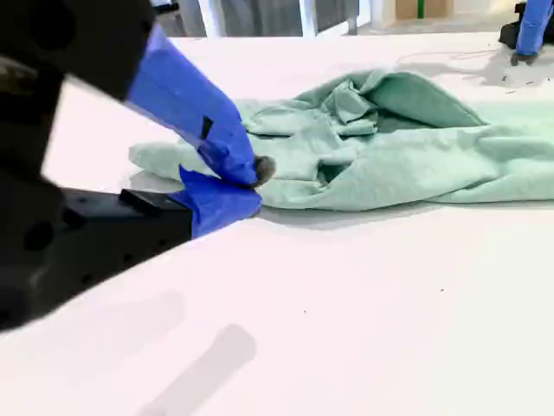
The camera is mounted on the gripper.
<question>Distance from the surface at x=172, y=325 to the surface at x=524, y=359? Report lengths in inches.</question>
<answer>about 5.2in</answer>
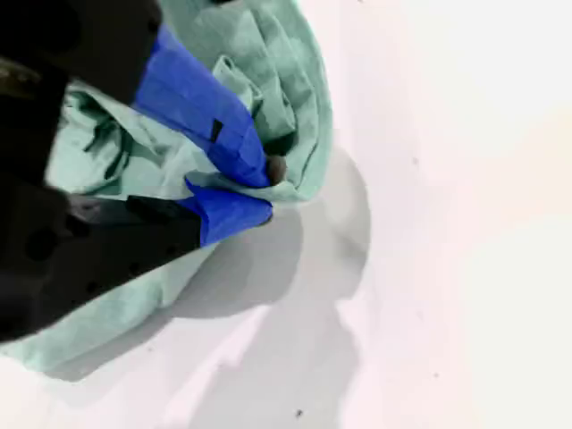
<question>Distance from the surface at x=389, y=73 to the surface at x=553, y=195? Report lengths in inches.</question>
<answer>about 4.0in</answer>
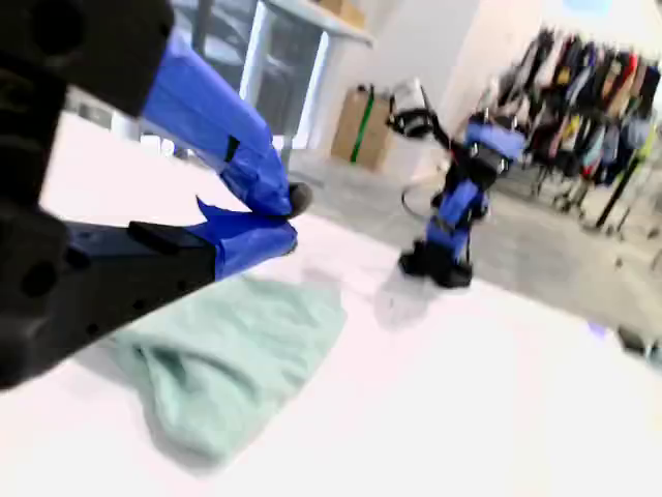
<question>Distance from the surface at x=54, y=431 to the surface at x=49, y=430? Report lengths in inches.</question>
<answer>about 0.1in</answer>
